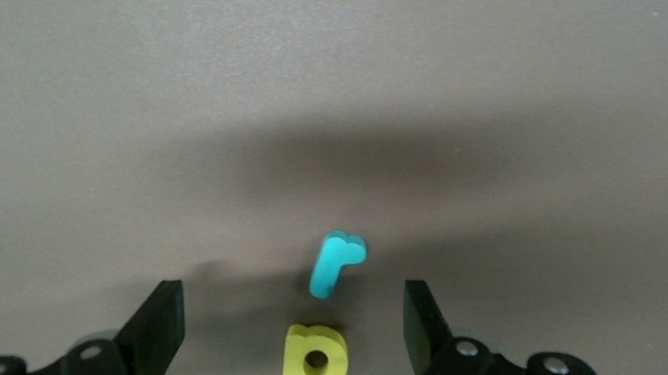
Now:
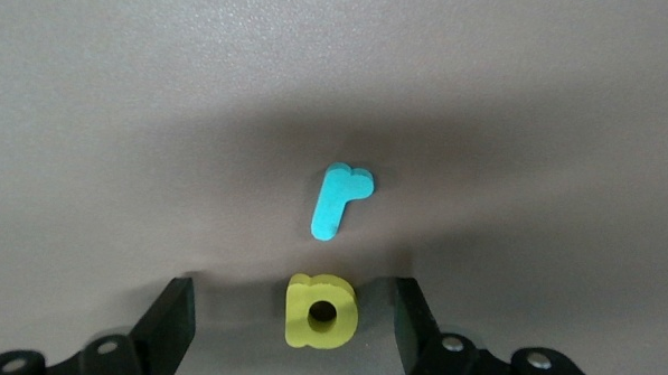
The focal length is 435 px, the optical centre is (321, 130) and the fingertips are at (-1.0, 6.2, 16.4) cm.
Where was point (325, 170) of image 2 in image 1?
[324, 236]
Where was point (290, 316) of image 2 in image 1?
[288, 362]
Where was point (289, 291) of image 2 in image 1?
[288, 339]
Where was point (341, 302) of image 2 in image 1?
[333, 352]
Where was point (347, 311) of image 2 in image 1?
[338, 360]
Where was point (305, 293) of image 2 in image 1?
[301, 343]
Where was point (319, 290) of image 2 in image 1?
[314, 341]
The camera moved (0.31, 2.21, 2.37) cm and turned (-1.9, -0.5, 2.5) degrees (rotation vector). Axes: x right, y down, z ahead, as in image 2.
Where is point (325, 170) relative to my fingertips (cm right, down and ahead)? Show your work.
In image 1: (324, 236)
Lens distortion: small
Without the rotation = (324, 236) rotated by (1.9, 0.5, -2.5) degrees = (332, 221)
Shift in y = 221 − 170 = 51 px
Pixels from centre = 221 − 130 = 91 px
Depth = (focal length × move down − pixels from centre × move ahead) ÷ shift = (435 × 2.21 − 91 × 2.37) ÷ 51 = (961.35 − 215.67) ÷ 51 = 745.68 ÷ 51 = 14.6 cm
Right of the camera = (x − centre x) × depth ÷ focal length = (325 − 321) × 14.6 ÷ 435 = 0.1 cm
Down from the camera = (y − centre y) × depth ÷ focal length = (170 − 130) × 14.6 ÷ 435 = 1.3 cm
From the fingertips = (right, down, depth) − fingertips = (0.1, 1.3, 14.6) − (-1.0, 6.2, 16.4) = (1.1, -4.9, -1.8) cm
If I closed now, would that point be between the fingertips? no
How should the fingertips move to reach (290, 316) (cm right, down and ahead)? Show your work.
In image 1: (288, 362)
Lens distortion: small
Without the rotation = (288, 362) rotated by (1.9, 0.5, -2.5) degrees = (302, 345)
Shift in y = 345 − 316 = 29 px
Pixels from centre = 345 − 130 = 215 px
Depth = (focal length × move down − pixels from centre × move ahead) ÷ shift = (435 × 2.21 − 215 × 2.37) ÷ 29 = (961.35 − 509.55) ÷ 29 = 451.8 ÷ 29 = 15.6 cm
Right of the camera = (x − centre x) × depth ÷ focal length = (290 − 321) × 15.6 ÷ 435 = -1.1 cm
Down from the camera = (y − centre y) × depth ÷ focal length = (316 − 130) × 15.6 ÷ 435 = 6.7 cm
From the fingertips = (right, down, depth) − fingertips = (-1.1, 6.7, 15.6) − (-1.0, 6.2, 16.4) = (-0.1, 0.5, -0.8) cm
If I closed now, would that point be between the fingertips? yes
